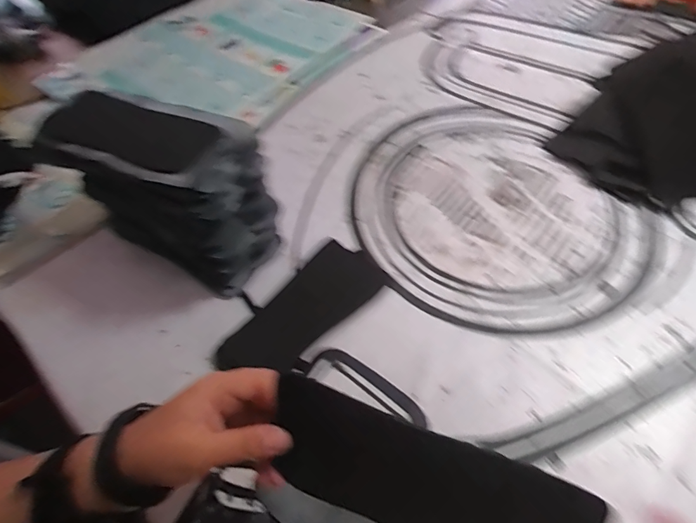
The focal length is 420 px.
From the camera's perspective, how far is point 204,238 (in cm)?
40.4

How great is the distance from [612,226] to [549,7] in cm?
59.6

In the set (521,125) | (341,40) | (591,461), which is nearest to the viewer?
(591,461)

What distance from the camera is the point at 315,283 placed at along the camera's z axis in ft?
1.569

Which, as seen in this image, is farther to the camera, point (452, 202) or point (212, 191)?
point (452, 202)

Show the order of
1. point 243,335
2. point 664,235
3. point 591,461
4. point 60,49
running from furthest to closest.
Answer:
point 60,49, point 664,235, point 243,335, point 591,461

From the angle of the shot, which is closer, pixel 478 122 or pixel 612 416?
pixel 612 416

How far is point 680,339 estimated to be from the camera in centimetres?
41.8

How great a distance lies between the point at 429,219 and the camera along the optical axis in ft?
1.725

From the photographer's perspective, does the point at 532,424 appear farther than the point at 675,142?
No

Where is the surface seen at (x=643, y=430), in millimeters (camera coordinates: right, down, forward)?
(263, 150, 372)

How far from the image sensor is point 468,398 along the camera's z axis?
1.312ft

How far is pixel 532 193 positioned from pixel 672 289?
185 millimetres

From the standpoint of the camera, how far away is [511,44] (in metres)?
0.771

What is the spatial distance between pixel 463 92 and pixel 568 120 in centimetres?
17.0

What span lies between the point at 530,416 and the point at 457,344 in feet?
0.298

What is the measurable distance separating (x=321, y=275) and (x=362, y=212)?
0.112 metres

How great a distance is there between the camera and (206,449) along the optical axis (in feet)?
0.842

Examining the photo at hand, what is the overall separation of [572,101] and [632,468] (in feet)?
1.713

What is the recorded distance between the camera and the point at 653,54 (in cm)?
58.5

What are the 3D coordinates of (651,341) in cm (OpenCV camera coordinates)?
(30.4, 8.0, 42.0)

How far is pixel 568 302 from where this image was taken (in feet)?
1.476

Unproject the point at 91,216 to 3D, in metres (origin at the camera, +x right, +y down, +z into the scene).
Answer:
(-0.354, -0.063, 0.577)
